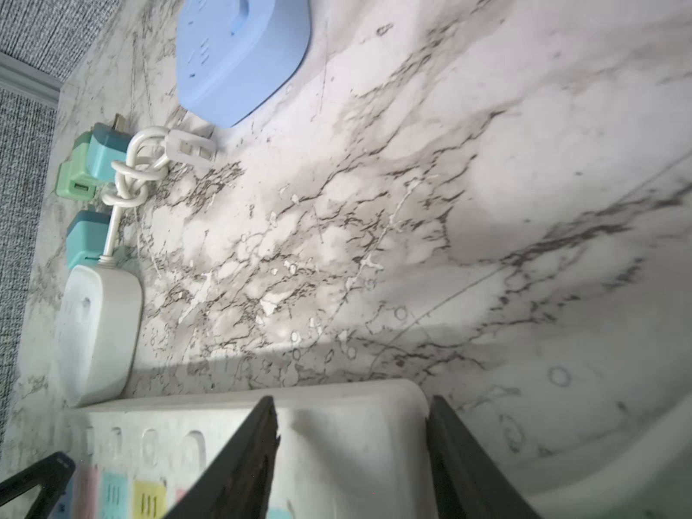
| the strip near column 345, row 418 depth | 89 mm |
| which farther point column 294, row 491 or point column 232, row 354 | point column 232, row 354 |
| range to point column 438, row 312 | 112 mm |
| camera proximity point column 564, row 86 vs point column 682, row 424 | point column 682, row 424 |
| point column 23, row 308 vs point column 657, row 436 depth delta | 441 mm |
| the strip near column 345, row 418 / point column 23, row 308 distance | 697 mm |
